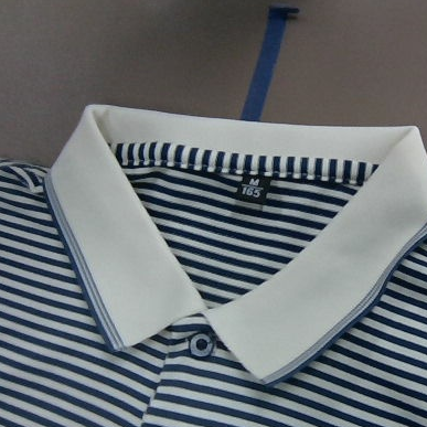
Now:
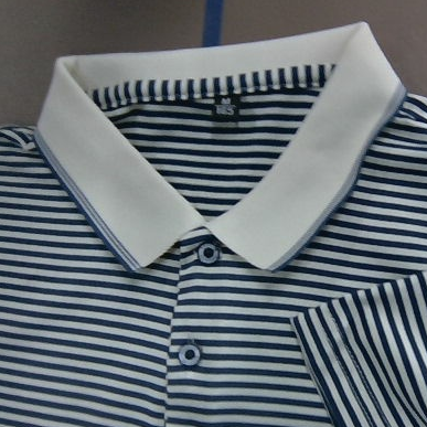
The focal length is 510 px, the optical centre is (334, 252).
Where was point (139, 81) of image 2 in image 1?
[167, 143]
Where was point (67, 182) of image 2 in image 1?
[67, 235]
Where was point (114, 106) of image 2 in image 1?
[135, 164]
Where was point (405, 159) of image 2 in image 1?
out of view
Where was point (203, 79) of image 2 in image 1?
[235, 154]
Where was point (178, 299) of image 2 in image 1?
[156, 391]
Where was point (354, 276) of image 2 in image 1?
[358, 403]
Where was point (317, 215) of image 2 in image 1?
[330, 326]
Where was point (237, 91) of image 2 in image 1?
[268, 173]
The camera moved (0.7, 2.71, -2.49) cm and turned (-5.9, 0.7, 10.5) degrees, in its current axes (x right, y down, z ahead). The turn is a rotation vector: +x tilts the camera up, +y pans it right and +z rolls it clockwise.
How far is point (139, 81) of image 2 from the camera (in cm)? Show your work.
Same point in image 1: (167, 143)
Lens distortion: small
Corrected for the turn = (167, 143) rotated by (5.9, -0.7, -10.5) degrees = (133, 121)
Disparity in y = 121 − 81 = 40 px
Pixels from centre = 121 − 252 = -131 px
Depth = (focal length × move down − pixels from centre × move ahead) / disparity = (510 × 2.71 − (-131) × (-2.49)) / 40 = (1382.1 − 326.19) / 40 = 1055.91 / 40 = 26.4 cm
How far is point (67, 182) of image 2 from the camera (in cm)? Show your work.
Same point in image 1: (67, 235)
Lens distortion: small
Corrected for the turn = (67, 235) rotated by (5.9, -0.7, -10.5) degrees = (55, 232)
Disparity in y = 232 − 182 = 50 px
Pixels from centre = 232 − 252 = -20 px
Depth = (focal length × move down − pixels from centre × move ahead) / disparity = (510 × 2.71 − (-20) × (-2.49)) / 50 = (1382.1 − 49.8) / 50 = 1332.3 / 50 = 26.6 cm
